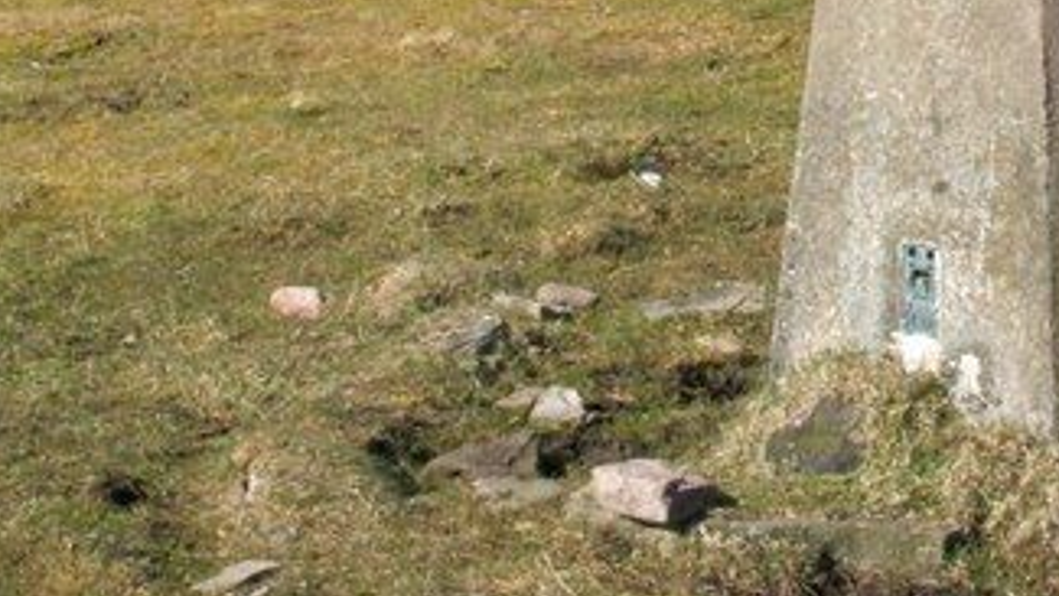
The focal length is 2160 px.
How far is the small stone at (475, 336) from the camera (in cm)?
949.2
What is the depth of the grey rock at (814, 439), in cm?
779.7
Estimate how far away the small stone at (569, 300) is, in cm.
1010.2
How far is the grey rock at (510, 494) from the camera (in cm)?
778.3
